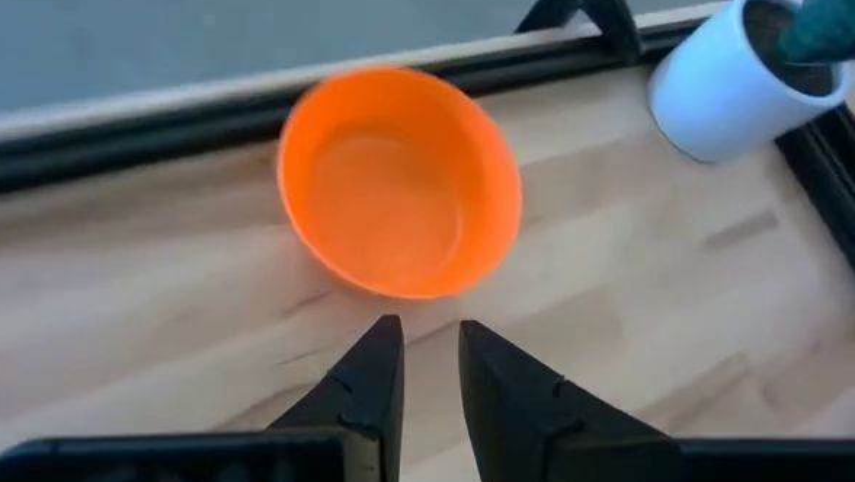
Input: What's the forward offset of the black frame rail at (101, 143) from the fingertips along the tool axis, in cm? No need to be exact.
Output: 13
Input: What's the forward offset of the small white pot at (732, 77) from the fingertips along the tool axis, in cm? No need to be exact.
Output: 22
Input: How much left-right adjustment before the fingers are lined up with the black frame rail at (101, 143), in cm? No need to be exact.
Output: 15 to the left
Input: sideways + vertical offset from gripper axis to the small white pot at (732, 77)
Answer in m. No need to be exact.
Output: 0.20 to the right, then 0.06 up
